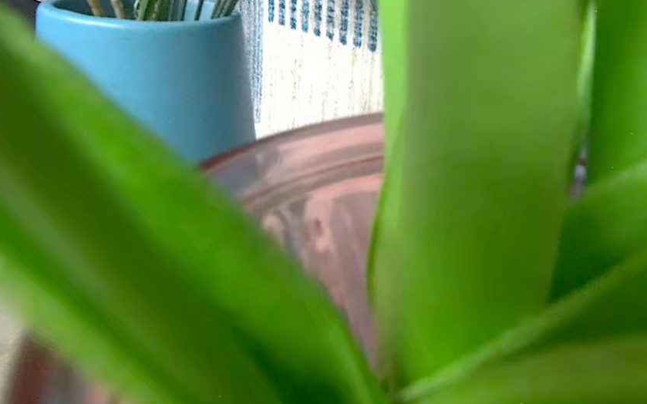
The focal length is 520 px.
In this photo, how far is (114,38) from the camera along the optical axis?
203mm

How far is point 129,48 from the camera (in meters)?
0.20

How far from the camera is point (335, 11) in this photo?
1.187ft

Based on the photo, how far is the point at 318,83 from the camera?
1.295 feet

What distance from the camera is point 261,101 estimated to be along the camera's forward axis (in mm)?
458

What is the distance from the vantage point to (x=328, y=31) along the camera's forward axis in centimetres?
37.3

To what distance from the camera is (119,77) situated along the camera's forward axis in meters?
0.21

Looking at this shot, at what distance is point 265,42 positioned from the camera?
43.5 cm
